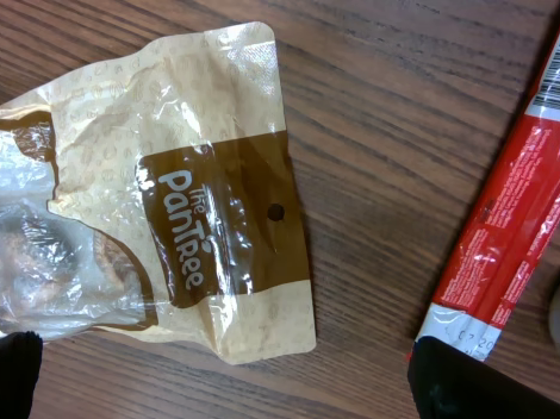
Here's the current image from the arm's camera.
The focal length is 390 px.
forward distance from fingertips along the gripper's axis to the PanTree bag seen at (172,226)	7 centimetres.
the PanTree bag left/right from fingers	2 centimetres left.
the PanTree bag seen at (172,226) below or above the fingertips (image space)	Above.
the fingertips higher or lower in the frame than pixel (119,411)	Higher.
